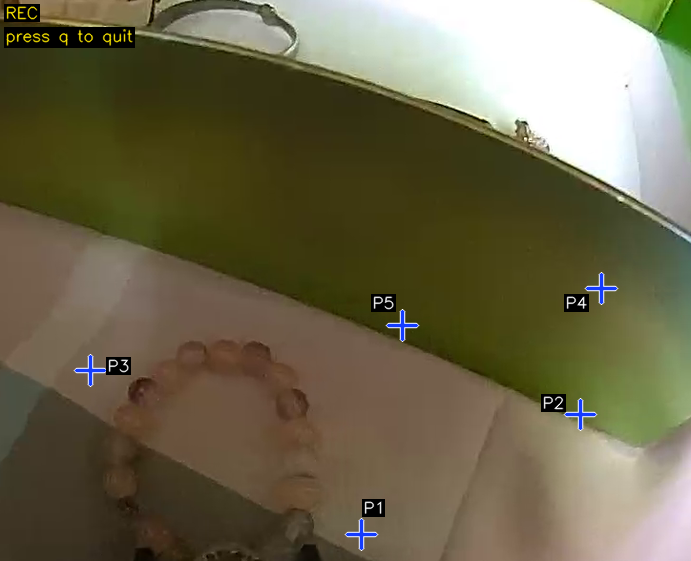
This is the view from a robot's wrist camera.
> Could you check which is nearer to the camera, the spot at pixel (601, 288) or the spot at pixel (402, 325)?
the spot at pixel (601, 288)
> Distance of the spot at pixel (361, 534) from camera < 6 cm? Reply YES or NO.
NO
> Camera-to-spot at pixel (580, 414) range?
about 15.0 cm
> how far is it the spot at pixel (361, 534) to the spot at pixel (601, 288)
about 7.6 cm
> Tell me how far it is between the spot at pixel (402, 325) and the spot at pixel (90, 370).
about 7.9 cm
